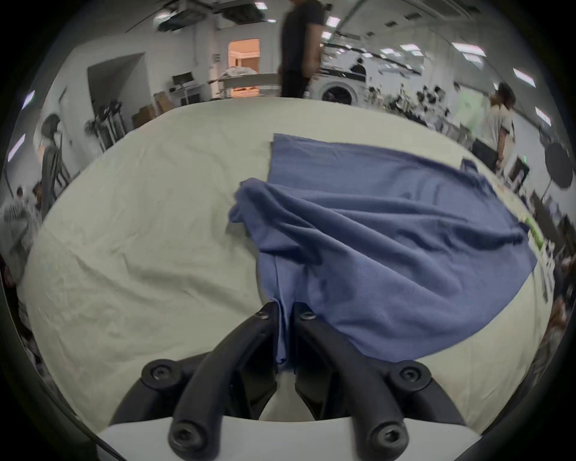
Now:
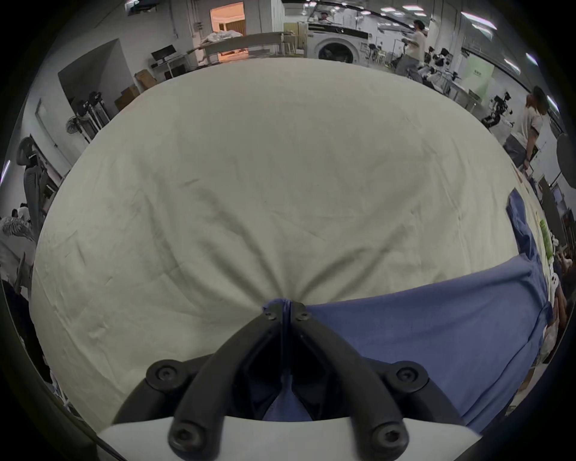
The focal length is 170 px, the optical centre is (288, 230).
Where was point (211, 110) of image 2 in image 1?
[244, 127]
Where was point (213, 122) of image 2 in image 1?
[248, 133]
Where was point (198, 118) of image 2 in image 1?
[236, 130]
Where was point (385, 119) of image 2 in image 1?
[365, 139]
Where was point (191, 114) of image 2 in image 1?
[229, 127]
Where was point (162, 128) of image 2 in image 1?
[205, 133]
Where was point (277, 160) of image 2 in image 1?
[293, 153]
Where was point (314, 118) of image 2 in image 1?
[316, 136]
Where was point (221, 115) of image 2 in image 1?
[253, 130]
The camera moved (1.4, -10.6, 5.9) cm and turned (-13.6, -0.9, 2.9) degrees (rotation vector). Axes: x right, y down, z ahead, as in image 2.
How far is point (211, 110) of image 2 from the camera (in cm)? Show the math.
In image 1: (244, 127)
Lens distortion: too large to triangulate
Estimated depth ≈ 19.9 cm
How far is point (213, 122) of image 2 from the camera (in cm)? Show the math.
In image 1: (248, 133)
Lens distortion: too large to triangulate
Estimated depth ≈ 18.3 cm
